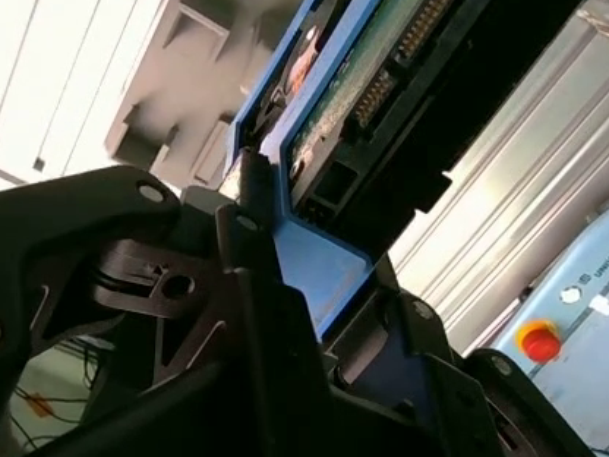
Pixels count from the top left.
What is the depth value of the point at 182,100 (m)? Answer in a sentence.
That's 0.439 m.
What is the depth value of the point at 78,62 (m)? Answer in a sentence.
That's 0.431 m.
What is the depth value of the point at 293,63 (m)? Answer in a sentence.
That's 0.207 m.
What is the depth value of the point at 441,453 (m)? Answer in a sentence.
That's 0.084 m.
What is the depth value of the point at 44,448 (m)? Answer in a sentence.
That's 0.061 m.
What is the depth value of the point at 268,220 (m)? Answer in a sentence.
That's 0.130 m.
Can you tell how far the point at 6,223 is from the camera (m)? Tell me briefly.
0.083 m, roughly.
